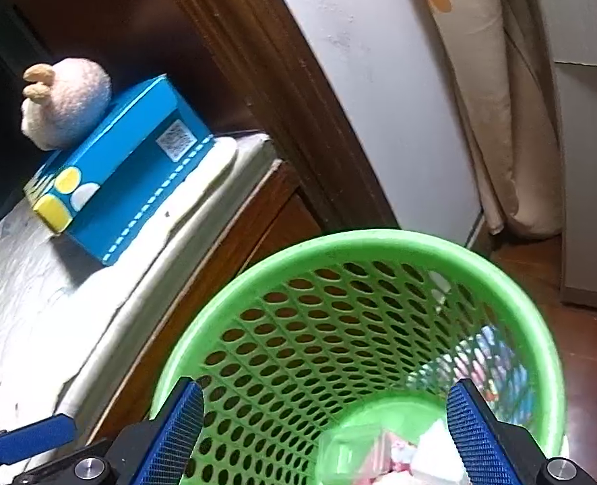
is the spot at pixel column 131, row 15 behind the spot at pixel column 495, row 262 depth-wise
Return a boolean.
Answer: False
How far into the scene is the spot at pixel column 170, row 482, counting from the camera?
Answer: About 8 centimetres.
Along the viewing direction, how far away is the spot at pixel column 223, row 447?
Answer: About 31 centimetres.
